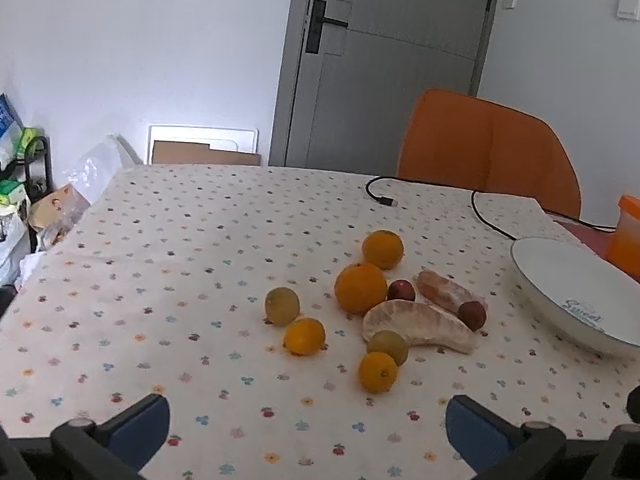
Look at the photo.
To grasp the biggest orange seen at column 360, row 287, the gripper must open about 4.1 centimeters.
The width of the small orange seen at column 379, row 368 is 2.5 centimeters.
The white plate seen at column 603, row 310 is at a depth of 40.2 centimeters.
